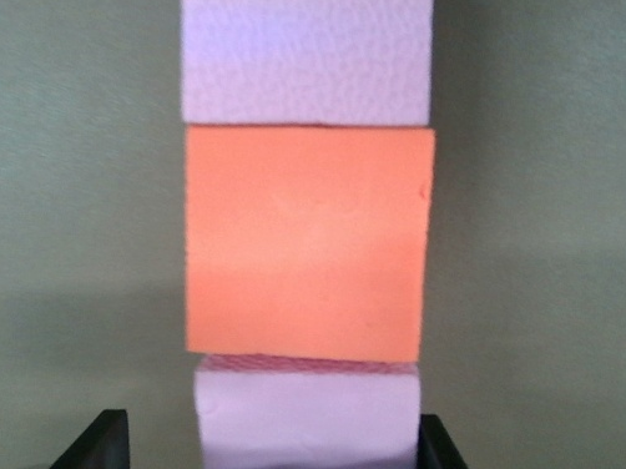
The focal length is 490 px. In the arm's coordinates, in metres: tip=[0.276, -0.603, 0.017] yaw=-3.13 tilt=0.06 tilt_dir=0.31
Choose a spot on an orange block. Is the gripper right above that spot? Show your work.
Orange block: at (307, 217)
Spot straight below the gripper: (271, 437)
Offset right in the image ≈ 0.015 m
Offset up in the image ≈ 0.075 m
Image right, in the arm's axes = (cos(yaw), sin(yaw)) = (cos(-3.13), sin(-3.13)) = (-1.000, -0.012)
Image up, in the arm's axes = (-sin(yaw), cos(yaw)) = (0.012, -1.000)
Move = offset right · image right + offset up · image up = 0.015 · (-1.000, -0.012) + 0.075 · (0.012, -1.000) = (-0.014, -0.075) m
New position = tip + move = (0.276, -0.603) + (-0.014, -0.075) = (0.262, -0.678) m
Length of the move = √((-0.014)² + (-0.075)²) = 0.076 m
Lined up (within 0.02 m)? 0.076 ≥ 0.02, so no
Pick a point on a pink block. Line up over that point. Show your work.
Pink block: at (299, 36)
Spot straight below the gripper: (271, 437)
Offset right in the image ≈ 0.014 m
Offset up in the image ≈ 0.117 m
Image right, in the arm's axes = (cos(yaw), sin(yaw)) = (cos(-3.13), sin(-3.13)) = (-1.000, -0.012)
Image up, in the arm's axes = (-sin(yaw), cos(yaw)) = (0.012, -1.000)
Move = offset right · image right + offset up · image up = 0.014 · (-1.000, -0.012) + 0.117 · (0.012, -1.000) = (-0.013, -0.117) m
New position = tip + move = (0.276, -0.603) + (-0.013, -0.117) = (0.263, -0.720) m
Length of the move = √((-0.013)² + (-0.117)²) = 0.118 m
Already lined up (within 0.02 m)? 0.118 ≥ 0.02, so no
